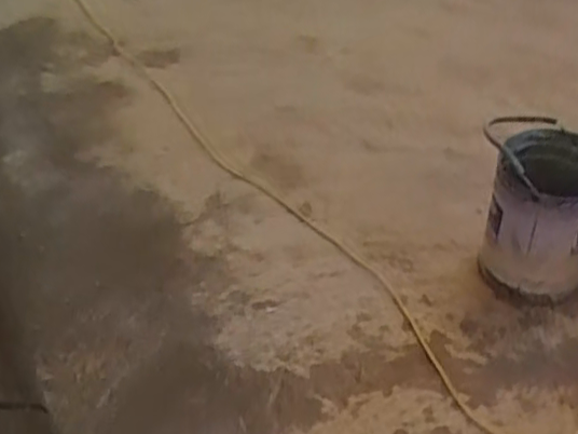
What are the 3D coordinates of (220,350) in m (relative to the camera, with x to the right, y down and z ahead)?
(-0.155, 0.303, 1.614)

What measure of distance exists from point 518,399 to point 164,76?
1.249m

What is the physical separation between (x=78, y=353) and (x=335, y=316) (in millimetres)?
585

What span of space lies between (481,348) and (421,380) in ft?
0.599

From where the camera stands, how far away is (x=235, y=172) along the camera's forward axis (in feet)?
6.620

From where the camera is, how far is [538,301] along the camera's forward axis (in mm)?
1701

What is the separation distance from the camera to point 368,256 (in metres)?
1.847

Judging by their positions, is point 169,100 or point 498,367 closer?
point 498,367

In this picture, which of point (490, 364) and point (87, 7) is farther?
point (87, 7)

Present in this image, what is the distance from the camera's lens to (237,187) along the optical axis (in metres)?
1.929

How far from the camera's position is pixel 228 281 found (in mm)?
1729

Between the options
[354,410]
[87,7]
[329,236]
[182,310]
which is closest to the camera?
[354,410]

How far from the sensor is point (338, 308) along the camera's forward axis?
66.63 inches

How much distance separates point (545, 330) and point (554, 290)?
0.108m

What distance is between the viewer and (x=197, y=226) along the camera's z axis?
73.59 inches

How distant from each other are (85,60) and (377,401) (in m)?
1.309

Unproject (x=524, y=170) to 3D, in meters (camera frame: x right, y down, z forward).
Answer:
(0.567, -0.113, 1.678)

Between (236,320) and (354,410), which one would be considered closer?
(354,410)

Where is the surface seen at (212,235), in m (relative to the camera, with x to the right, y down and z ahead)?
(-0.197, 0.049, 1.843)

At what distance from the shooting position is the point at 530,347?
160.4 cm

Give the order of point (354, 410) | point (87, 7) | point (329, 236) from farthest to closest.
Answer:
point (87, 7), point (329, 236), point (354, 410)

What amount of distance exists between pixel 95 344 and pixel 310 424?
1.656ft

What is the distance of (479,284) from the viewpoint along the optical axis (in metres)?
1.812
